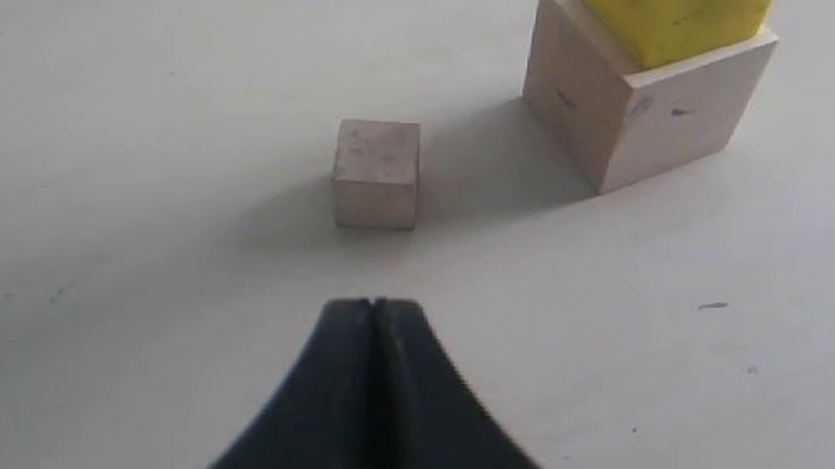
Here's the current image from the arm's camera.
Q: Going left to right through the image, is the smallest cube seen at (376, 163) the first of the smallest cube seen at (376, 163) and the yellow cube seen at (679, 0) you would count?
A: yes
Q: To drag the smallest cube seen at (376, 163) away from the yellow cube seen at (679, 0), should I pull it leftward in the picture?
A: yes
